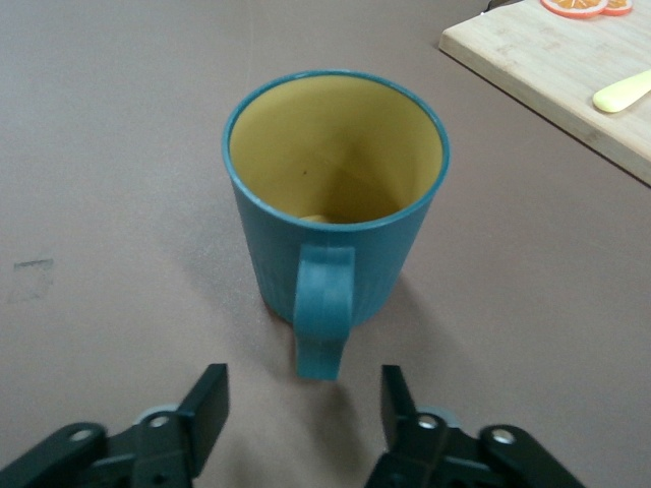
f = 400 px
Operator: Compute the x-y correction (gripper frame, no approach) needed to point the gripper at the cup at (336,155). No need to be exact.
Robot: Right by 1 cm; up by 11 cm.
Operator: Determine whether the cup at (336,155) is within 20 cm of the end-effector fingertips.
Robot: Yes.
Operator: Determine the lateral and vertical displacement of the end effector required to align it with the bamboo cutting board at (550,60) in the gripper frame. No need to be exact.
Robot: Right by 19 cm; up by 20 cm.
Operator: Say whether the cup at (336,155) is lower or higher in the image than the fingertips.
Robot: Higher.
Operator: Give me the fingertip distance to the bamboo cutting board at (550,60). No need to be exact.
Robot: About 33 cm.
